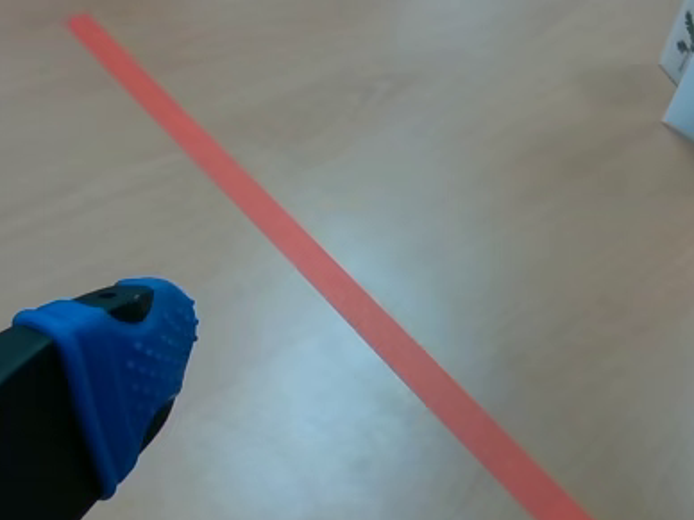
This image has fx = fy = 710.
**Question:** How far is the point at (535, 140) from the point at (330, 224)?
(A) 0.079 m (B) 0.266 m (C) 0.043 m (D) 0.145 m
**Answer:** (D)

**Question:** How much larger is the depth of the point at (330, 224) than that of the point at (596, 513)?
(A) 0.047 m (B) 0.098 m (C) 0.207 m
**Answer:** (B)

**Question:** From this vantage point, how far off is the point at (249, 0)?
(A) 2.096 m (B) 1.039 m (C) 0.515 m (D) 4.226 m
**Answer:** (C)

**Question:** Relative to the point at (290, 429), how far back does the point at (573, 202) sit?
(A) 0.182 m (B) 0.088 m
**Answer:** (B)

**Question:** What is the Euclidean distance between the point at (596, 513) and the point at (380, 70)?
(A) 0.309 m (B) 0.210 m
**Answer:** (A)

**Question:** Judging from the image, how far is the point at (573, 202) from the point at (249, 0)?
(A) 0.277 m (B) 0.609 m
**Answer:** (A)

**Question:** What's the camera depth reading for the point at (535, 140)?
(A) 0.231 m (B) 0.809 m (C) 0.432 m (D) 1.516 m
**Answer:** (C)

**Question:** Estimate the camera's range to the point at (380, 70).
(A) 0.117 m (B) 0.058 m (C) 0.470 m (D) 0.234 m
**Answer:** (C)

